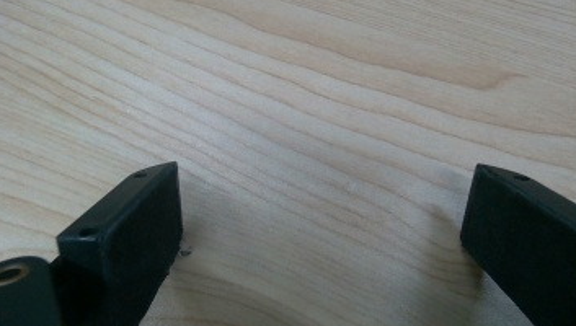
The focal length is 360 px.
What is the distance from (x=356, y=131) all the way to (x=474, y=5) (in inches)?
3.21

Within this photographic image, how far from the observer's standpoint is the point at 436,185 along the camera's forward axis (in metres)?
0.111

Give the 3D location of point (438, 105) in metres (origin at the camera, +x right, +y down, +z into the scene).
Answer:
(0.053, -0.020, 0.125)

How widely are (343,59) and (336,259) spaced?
0.075m

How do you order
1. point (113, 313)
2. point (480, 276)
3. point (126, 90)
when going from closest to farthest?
point (113, 313) < point (480, 276) < point (126, 90)

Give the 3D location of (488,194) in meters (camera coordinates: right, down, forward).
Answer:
(0.046, 0.007, 0.081)

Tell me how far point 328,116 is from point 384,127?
0.019m

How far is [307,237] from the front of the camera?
103 millimetres

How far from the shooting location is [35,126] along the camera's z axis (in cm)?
12.2

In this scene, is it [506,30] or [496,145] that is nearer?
[496,145]

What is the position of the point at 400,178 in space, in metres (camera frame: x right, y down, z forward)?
(0.035, 0.005, 0.112)

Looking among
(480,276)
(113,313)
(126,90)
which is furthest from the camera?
(126,90)

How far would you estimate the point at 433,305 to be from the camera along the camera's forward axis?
0.095 m

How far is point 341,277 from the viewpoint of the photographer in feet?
0.322

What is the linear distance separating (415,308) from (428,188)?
0.036m

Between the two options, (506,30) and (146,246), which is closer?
(146,246)

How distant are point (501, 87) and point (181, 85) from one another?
116 millimetres

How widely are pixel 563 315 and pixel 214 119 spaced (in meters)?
0.104

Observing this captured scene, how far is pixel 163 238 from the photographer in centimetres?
8.2

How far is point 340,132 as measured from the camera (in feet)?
0.392

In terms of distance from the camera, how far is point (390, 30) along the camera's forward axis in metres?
0.141

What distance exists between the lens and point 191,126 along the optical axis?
121mm

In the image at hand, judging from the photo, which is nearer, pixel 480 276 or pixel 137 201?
pixel 137 201
